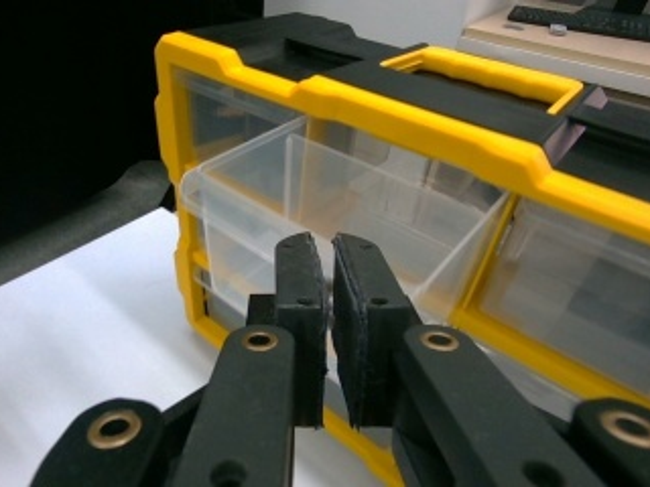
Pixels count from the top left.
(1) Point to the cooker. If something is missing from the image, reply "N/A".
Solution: N/A
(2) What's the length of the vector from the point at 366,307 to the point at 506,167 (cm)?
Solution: 15.2 centimeters.
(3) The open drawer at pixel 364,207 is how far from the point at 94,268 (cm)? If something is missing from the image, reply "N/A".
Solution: 44.9 centimeters.
